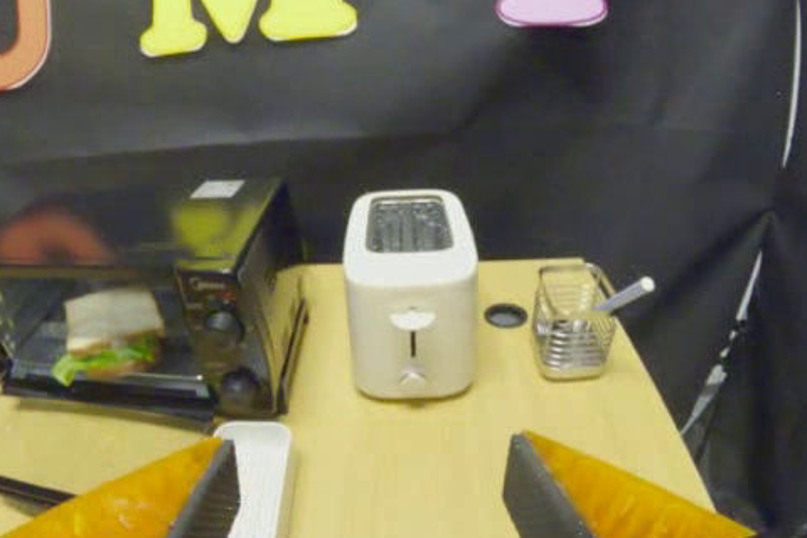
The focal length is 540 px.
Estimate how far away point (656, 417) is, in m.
0.452
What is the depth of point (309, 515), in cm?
40.2
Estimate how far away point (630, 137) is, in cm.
75.8
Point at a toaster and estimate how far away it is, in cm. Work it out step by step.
Pixel: (406, 235)
Opposite edges: (347, 297), (475, 292)
Apparent size = √((475 − 347)² + (297 − 292)²) = 128 px
Physical size ≈ 11.7 cm
Depth = focal length × physical size ÷ apparent size = 540 × 11.7 ÷ 128 = 49.4 cm
